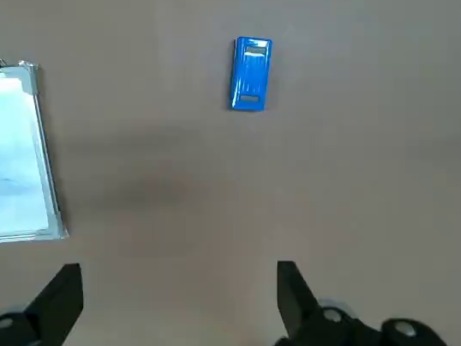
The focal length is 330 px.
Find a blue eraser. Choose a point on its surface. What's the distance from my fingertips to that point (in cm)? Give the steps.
Where the fingertips would meet: at (182, 263), depth: about 15.6 cm
Blue eraser: at (254, 51), depth: about 49.8 cm
Ahead = object depth - fingertip depth = 49.8 - 15.6 = 34.2 cm
Right of the fingertips: about 8.8 cm
Down from the fingertips: about -19.9 cm
Straight-line distance = sqrt(ahead^2 + right^2 + down^2) = sqrt(34.2^2 + 8.8^2 + (-19.9)^2) = 40.5 cm
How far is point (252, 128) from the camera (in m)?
0.55
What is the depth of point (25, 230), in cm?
57.4
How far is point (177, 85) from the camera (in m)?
0.54
